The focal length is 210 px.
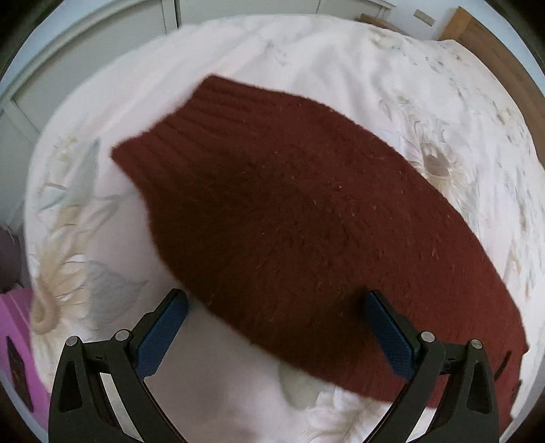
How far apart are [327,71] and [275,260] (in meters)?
0.202

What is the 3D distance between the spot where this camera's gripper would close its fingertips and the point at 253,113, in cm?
11.8

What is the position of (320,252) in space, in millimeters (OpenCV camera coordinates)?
(25, 12, 113)

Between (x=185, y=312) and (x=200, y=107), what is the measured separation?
0.465ft

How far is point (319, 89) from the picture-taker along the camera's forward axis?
160mm

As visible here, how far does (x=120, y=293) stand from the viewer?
9.6cm

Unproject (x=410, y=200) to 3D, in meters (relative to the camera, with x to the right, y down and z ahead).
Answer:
(0.102, -0.022, 0.132)

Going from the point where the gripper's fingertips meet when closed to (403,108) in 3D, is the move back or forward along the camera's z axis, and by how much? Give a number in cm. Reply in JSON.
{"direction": "forward", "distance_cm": 5.0}

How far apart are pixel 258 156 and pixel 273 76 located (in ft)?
0.338

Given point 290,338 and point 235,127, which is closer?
point 290,338

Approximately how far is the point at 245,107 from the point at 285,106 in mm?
31

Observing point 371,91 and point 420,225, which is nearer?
point 420,225

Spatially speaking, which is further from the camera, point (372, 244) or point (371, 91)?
point (371, 91)

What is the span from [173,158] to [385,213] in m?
0.142

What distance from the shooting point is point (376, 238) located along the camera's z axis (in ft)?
0.388

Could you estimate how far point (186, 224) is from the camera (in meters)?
0.110

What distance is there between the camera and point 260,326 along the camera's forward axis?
101 millimetres

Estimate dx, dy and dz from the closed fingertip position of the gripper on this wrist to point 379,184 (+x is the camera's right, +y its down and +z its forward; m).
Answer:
(0.073, -0.067, 0.000)

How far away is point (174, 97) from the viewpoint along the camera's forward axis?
0.135 meters

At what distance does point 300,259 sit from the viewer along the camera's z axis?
0.111 m

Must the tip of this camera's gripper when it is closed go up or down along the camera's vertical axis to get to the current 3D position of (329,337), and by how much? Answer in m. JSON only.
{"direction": "down", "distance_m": 0.025}

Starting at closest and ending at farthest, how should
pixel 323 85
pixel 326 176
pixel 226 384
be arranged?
1. pixel 226 384
2. pixel 326 176
3. pixel 323 85

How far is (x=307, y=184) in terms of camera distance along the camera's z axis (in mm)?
120

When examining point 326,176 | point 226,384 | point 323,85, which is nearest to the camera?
point 226,384

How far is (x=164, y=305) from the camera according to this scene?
8.4cm

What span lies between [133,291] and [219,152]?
100 millimetres

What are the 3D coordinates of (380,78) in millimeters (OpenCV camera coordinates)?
(137, -195, 191)
